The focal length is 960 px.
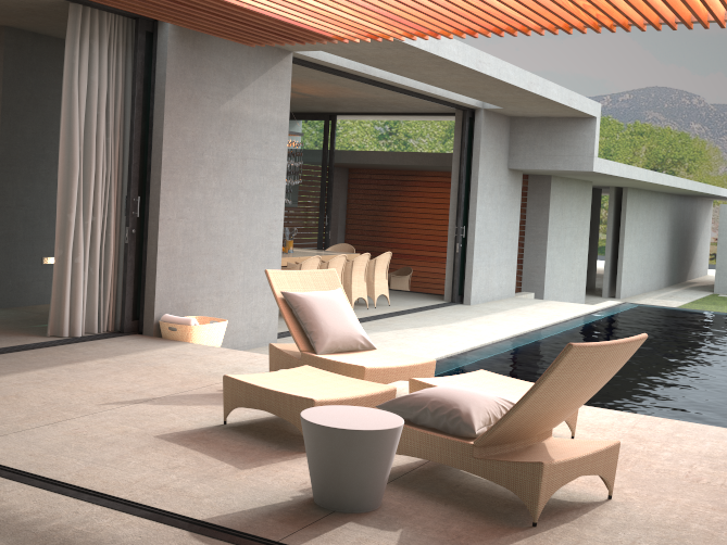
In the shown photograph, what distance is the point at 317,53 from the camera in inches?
434

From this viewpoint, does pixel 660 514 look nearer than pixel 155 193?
Yes

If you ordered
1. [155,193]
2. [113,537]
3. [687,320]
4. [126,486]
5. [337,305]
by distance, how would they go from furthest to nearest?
1. [687,320]
2. [155,193]
3. [337,305]
4. [126,486]
5. [113,537]

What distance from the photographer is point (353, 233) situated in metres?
22.2

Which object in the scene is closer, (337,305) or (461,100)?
(337,305)

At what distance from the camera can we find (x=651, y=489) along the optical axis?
5.06 metres

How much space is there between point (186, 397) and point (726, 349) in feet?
28.8

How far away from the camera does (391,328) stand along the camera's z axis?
12.7 meters

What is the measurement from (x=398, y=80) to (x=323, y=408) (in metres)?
9.05

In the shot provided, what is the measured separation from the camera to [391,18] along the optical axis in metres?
7.33

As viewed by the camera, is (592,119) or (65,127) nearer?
(65,127)

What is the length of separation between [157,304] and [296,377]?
3284mm

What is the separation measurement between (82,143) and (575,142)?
10470 mm

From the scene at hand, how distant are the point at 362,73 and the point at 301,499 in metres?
8.48

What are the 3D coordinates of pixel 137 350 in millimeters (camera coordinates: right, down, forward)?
(-1916, 659, 8054)

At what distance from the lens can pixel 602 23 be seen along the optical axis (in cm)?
717

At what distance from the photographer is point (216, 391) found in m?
6.64

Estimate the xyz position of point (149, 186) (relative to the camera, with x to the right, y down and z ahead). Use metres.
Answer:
(-1.99, -0.80, 8.79)

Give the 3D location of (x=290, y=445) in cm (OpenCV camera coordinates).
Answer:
(-41, 96, 536)

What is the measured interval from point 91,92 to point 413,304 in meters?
8.14

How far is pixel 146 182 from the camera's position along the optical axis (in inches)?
349

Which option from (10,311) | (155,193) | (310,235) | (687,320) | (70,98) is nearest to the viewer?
(70,98)

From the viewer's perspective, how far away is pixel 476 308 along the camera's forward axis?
15.7 metres
